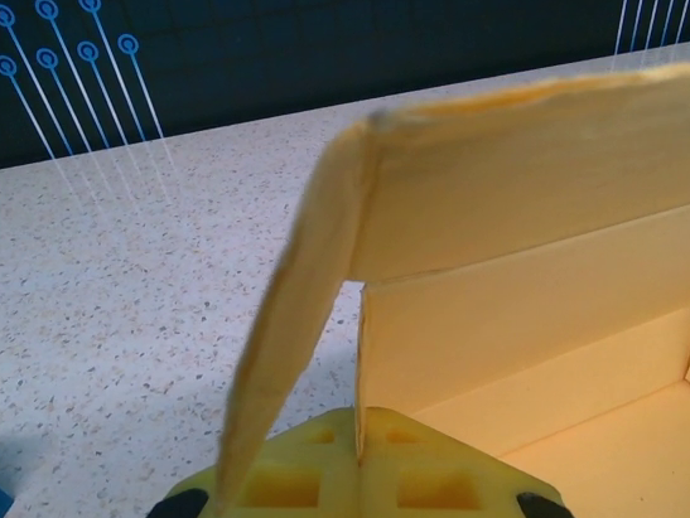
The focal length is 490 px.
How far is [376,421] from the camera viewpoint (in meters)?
0.084

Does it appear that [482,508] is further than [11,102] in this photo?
No

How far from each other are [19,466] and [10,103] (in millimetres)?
395

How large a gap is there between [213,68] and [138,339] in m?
0.318

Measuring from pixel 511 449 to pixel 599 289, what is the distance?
0.296 feet

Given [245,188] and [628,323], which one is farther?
[245,188]

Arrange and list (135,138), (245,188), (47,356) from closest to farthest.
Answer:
(47,356)
(245,188)
(135,138)

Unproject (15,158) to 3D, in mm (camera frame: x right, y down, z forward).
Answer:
(-334, -102, 499)

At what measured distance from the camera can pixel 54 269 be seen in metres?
0.328

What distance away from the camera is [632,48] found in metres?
0.538

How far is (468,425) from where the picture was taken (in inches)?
6.41

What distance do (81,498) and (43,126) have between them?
16.33 inches

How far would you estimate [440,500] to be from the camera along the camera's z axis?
7.1 cm

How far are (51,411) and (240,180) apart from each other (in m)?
0.217

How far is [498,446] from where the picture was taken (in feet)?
0.586

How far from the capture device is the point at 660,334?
0.174 m

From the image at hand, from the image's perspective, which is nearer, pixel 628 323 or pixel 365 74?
pixel 628 323

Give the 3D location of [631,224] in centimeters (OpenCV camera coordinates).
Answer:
(5.7, -0.7, 9.7)

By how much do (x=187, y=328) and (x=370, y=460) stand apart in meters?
0.215

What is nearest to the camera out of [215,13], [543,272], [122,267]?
[543,272]

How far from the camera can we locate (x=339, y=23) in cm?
47.8

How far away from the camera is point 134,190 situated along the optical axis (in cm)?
40.4

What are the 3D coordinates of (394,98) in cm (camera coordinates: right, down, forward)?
(5.0, -16.3, 49.8)
